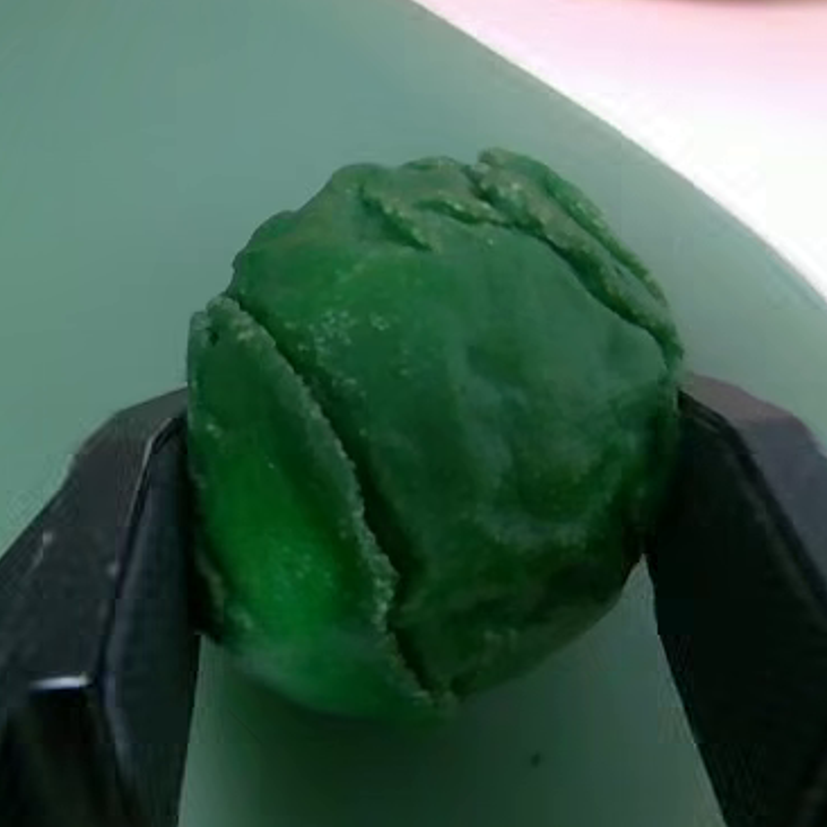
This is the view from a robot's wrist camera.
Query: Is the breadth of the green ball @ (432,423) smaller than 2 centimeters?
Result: Nope.
